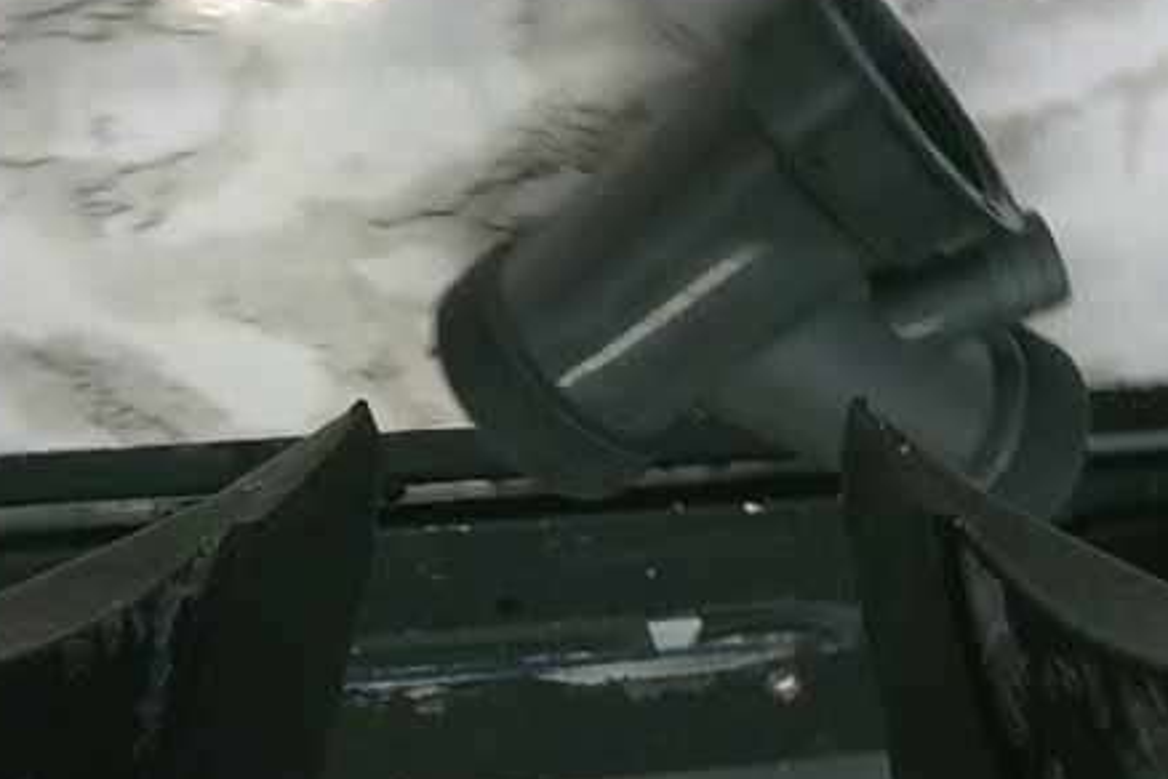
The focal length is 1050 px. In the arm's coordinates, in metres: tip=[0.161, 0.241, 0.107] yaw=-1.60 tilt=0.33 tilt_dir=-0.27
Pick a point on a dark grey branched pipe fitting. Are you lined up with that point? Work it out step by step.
Dark grey branched pipe fitting: at (809, 246)
Going straight down, the gripper lands at: (595, 273)
Error right in the image ≈ 0.037 m
Error up in the image ≈ 0.008 m
Image right, in the arm's axes = (cos(yaw), sin(yaw)) = (cos(-1.60), sin(-1.60)) = (-0.029, -1.000)
Image up, in the arm's axes = (-sin(yaw), cos(yaw)) = (1.000, -0.029)
Move = error right * image right + error up * image up = 0.037 * (-0.029, -1.000) + 0.008 * (1.000, -0.029) = (0.007, -0.037) m
Target = tip + move = (0.161, 0.241) + (0.007, -0.037) = (0.168, 0.204) m
Length of the move = sqrt(0.007^2 + (-0.037)^2) = 0.038 m
Lined up (within 0.02 m)? 0.038 >= 0.02, so no
